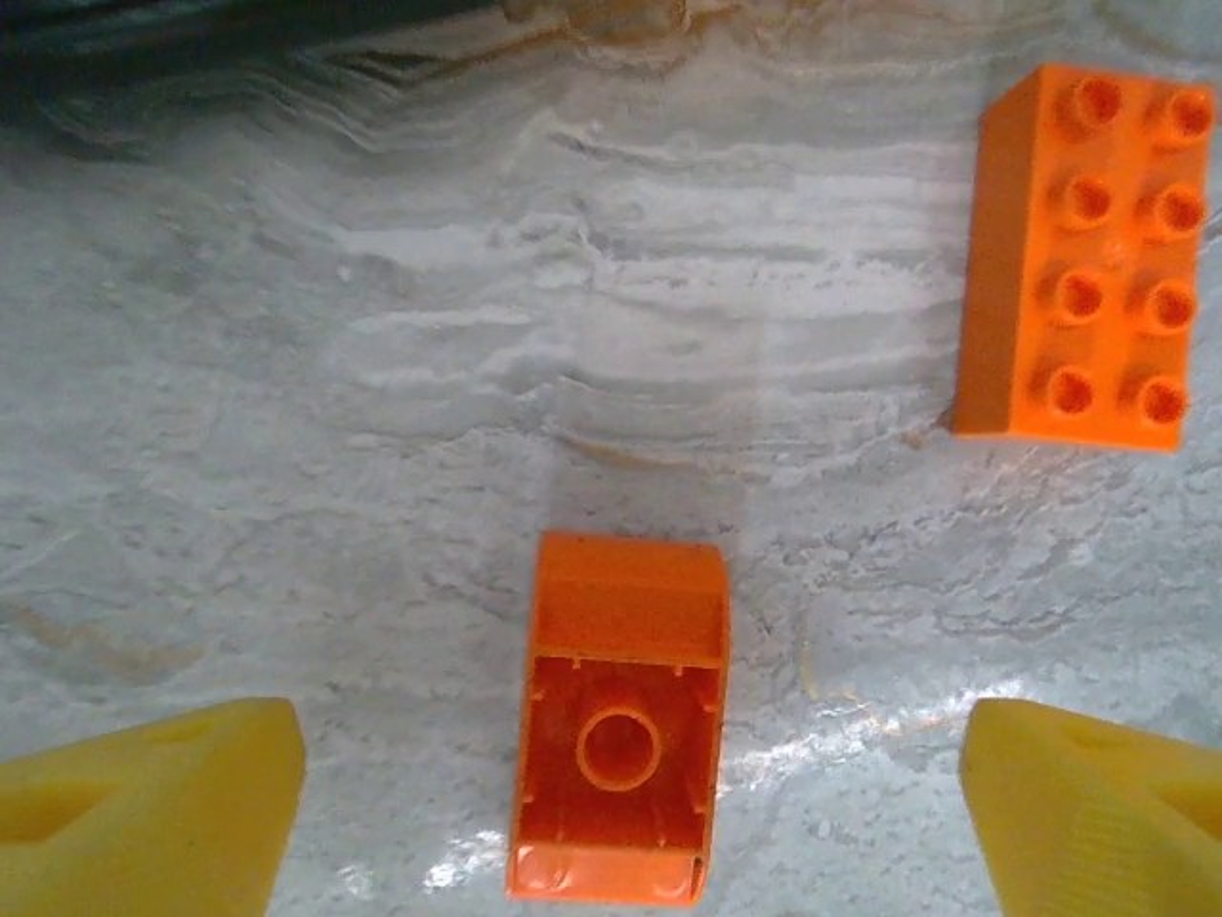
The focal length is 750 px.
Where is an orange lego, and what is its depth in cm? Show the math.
Location: (1089, 214)
Endpoints: (1068, 440), (1102, 71)
Size in pixels = √((1102 - 1068)² + (440 - 71)²) = 371 px
Real size ≈ 6.2 cm
Depth = focal length · real size / size in pixels = 750 · 6.2 / 371 = 12.5 cm
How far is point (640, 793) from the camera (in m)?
0.124
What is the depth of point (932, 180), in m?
0.143
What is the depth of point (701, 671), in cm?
12.1
